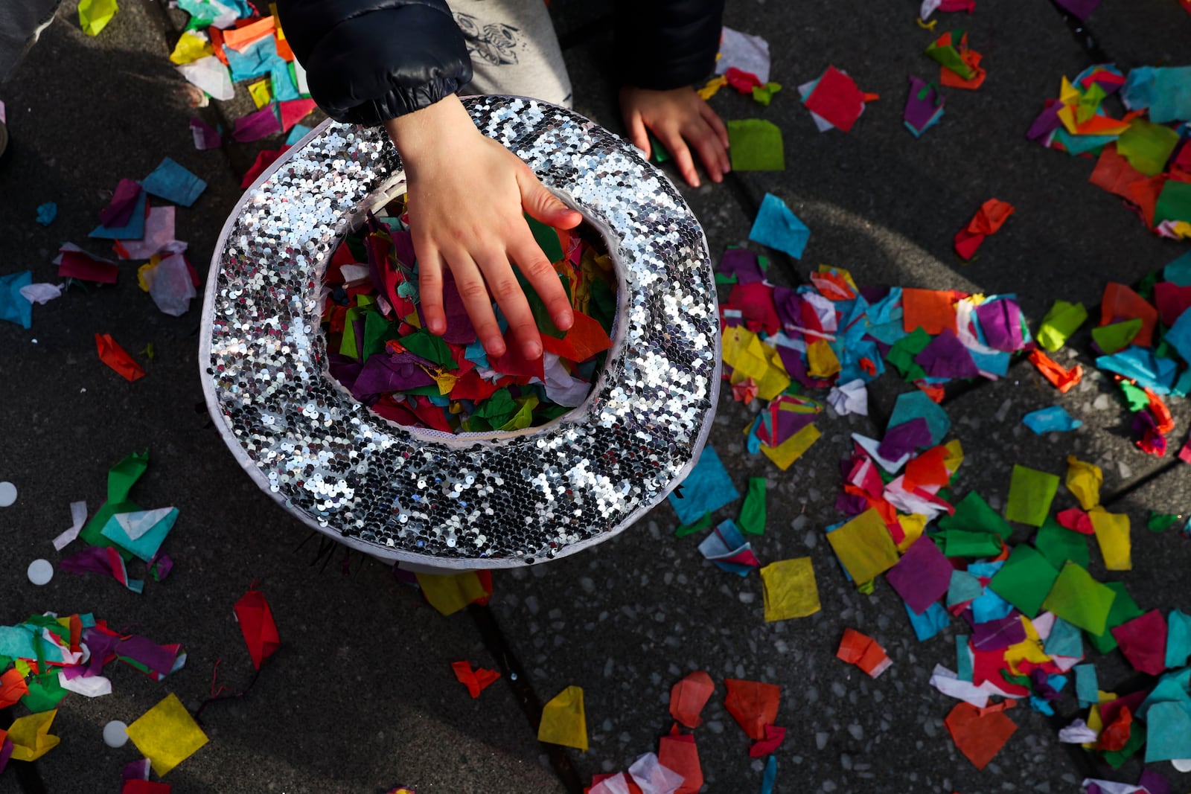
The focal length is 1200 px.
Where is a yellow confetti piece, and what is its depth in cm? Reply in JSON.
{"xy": [167, 734], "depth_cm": 76.1}
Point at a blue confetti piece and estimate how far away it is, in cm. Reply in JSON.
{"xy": [1143, 365], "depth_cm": 82.5}
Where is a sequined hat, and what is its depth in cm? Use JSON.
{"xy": [464, 468], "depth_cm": 63.6}
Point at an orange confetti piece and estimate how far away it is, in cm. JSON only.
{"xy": [980, 730], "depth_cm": 78.5}
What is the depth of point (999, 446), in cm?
81.9
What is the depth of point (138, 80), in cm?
81.8
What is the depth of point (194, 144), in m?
0.81
